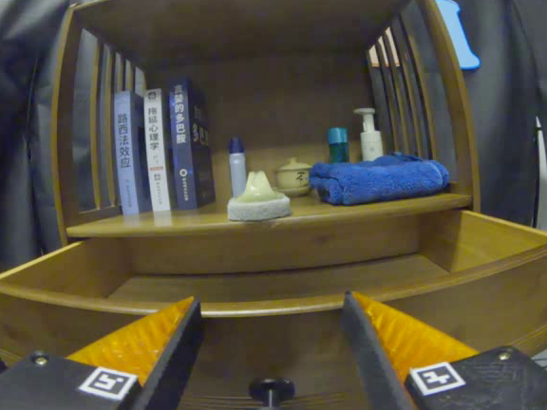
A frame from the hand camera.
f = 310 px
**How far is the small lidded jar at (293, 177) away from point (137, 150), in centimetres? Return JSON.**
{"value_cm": 30.5}

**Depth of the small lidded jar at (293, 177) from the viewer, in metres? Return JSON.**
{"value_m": 0.594}

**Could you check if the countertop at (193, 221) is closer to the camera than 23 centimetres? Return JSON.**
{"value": false}

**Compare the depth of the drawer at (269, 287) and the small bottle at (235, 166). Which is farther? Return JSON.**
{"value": "small bottle"}

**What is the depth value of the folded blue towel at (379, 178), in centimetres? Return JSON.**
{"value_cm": 38.7}

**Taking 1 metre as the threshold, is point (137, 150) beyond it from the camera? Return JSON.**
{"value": false}

